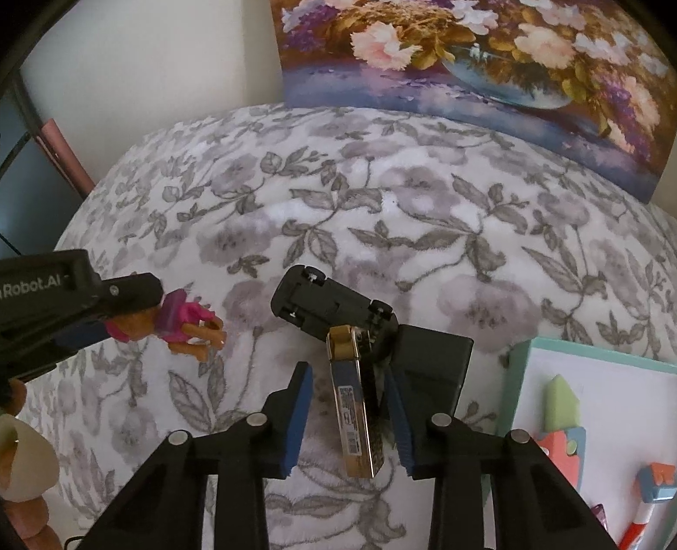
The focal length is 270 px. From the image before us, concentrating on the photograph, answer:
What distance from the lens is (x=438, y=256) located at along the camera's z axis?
0.591 feet

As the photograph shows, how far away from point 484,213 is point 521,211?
0.041 meters

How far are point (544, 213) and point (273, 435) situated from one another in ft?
0.864

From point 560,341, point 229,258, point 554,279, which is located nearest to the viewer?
point 560,341

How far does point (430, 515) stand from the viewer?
0.321ft

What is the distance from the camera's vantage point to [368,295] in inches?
6.84

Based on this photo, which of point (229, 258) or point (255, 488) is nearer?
point (255, 488)

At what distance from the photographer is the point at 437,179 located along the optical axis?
0.221m

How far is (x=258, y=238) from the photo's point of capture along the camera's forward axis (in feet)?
0.703

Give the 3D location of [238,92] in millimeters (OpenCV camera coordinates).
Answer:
(-197, -363, 410)

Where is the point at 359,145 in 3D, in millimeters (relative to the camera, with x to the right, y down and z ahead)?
(22, -140, 263)

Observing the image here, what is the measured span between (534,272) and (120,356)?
0.358 metres

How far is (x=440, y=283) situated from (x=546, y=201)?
15.7 centimetres

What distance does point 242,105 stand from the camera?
432mm

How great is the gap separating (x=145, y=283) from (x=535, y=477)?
179 millimetres

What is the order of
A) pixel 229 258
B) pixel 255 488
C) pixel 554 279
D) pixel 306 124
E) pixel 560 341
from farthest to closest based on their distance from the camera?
1. pixel 306 124
2. pixel 229 258
3. pixel 554 279
4. pixel 560 341
5. pixel 255 488

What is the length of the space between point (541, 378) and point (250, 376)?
18.8cm

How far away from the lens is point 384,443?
12.6cm

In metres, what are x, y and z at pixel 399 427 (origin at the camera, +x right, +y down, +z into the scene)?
(0.021, 0.052, 0.080)

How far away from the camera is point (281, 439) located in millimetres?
67

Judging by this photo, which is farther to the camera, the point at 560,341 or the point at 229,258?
the point at 229,258

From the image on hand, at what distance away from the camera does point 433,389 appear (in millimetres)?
115

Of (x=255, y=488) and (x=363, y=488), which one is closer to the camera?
(x=255, y=488)
